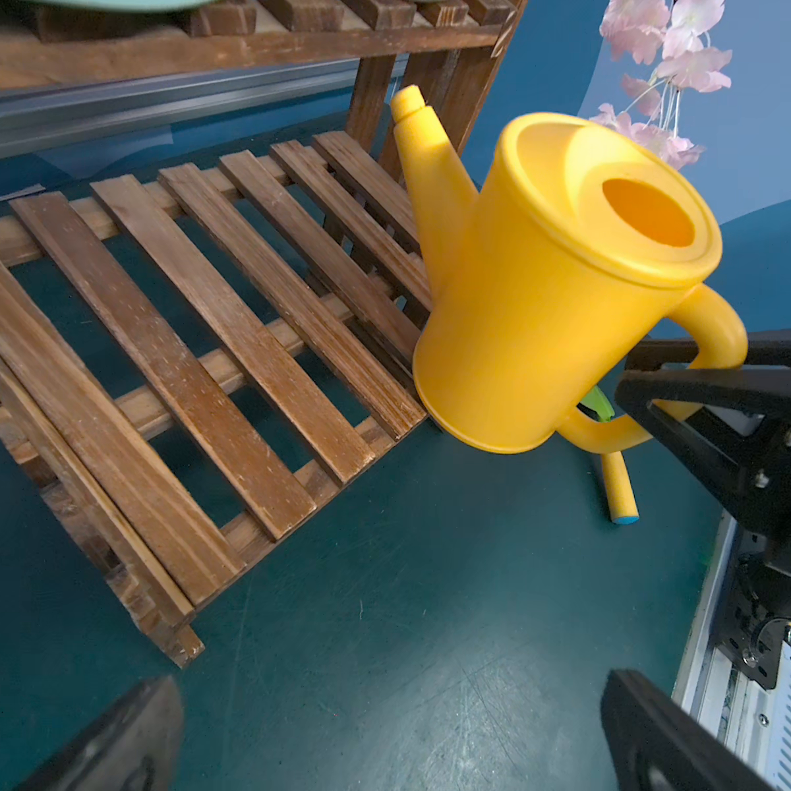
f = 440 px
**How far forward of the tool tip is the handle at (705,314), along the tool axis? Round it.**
11 cm

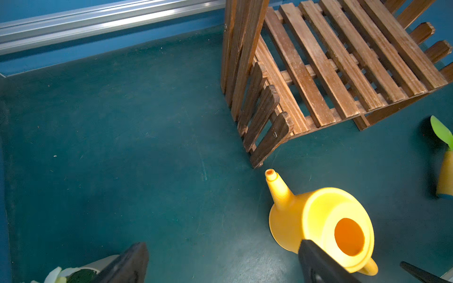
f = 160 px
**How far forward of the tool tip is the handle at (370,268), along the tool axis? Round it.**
7 cm

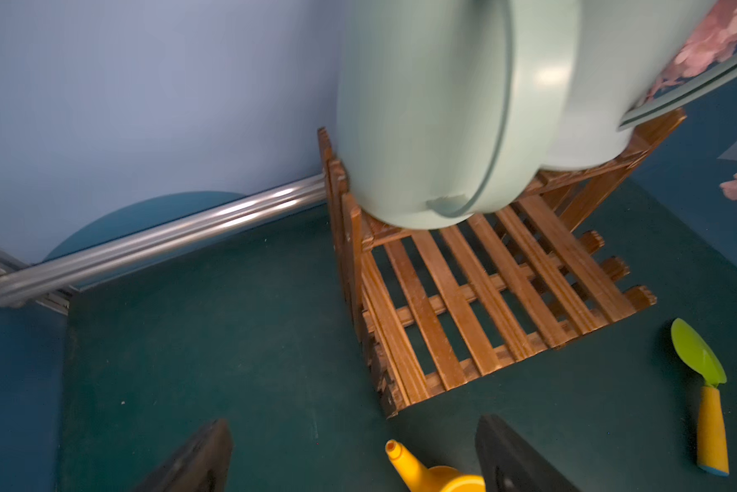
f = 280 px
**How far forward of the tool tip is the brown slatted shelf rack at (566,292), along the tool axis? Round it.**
21 cm

